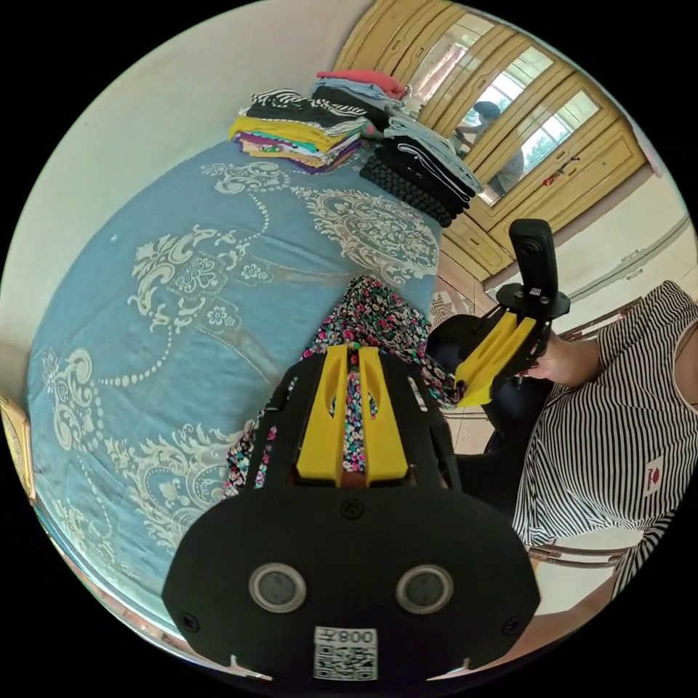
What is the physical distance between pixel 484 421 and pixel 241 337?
1881mm

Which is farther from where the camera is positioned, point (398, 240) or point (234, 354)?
point (398, 240)

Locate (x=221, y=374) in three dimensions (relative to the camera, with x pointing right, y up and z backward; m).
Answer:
(-0.259, -0.035, -0.361)

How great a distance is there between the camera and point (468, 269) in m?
1.84

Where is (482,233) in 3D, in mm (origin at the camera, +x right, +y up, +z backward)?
(1143, 1065, -1379)

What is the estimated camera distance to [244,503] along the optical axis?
0.05m

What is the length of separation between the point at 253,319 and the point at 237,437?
9.63 inches

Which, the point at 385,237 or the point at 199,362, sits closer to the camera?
the point at 199,362

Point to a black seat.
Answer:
(510, 415)

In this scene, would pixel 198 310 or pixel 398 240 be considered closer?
pixel 198 310

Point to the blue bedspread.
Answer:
[182, 241]

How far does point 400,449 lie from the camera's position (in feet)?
0.23

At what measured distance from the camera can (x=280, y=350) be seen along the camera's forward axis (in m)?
0.41

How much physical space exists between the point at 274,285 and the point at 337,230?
27.3 cm

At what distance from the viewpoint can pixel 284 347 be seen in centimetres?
41.6

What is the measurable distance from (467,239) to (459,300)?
57.9 centimetres

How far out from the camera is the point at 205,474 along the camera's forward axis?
0.974 ft

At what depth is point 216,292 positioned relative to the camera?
39.4 centimetres

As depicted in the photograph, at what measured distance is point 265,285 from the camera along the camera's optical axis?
43.7 centimetres
